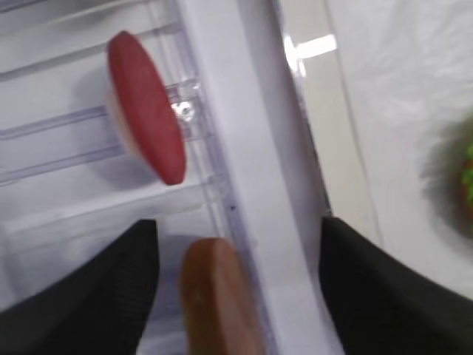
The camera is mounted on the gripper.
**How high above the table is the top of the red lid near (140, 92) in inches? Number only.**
3.3

